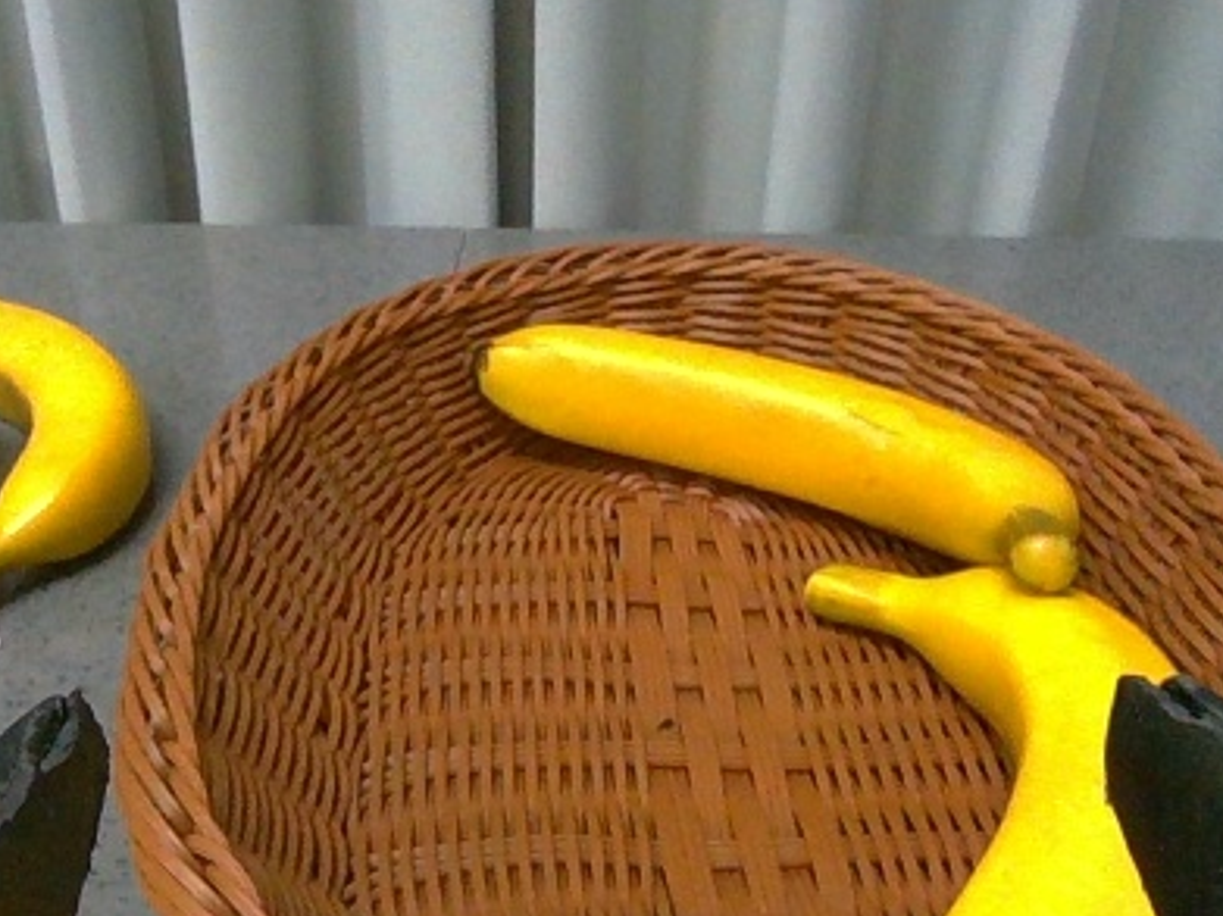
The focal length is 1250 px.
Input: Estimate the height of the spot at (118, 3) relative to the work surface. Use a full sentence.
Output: Measured up from the work surface, the spot at (118, 3) is at 106 mm.
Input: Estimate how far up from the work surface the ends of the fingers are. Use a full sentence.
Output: To bring its tips level with the work surface, the hand must descend 159 mm.
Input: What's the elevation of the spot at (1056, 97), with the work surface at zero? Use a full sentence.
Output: Measured up from the work surface, the spot at (1056, 97) is at 70 mm.
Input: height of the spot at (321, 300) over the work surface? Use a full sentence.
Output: Relative to the work surface, the height of the spot at (321, 300) is 0 mm.
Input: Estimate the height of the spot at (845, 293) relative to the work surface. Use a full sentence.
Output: Relative to the work surface, the height of the spot at (845, 293) is 66 mm.
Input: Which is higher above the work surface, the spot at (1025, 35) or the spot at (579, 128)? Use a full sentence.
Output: The one that's higher is the spot at (1025, 35).
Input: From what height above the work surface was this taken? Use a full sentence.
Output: The lens's height over the work surface is 229 mm.
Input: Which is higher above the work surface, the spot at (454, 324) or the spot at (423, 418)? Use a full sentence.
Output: Of the spot at (454, 324) and the spot at (423, 418), the spot at (454, 324) is higher.
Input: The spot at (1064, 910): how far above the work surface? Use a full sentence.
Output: The spot at (1064, 910) is 51 mm above the work surface.
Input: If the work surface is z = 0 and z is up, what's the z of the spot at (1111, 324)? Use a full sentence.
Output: The spot at (1111, 324) is 0 mm above the work surface.
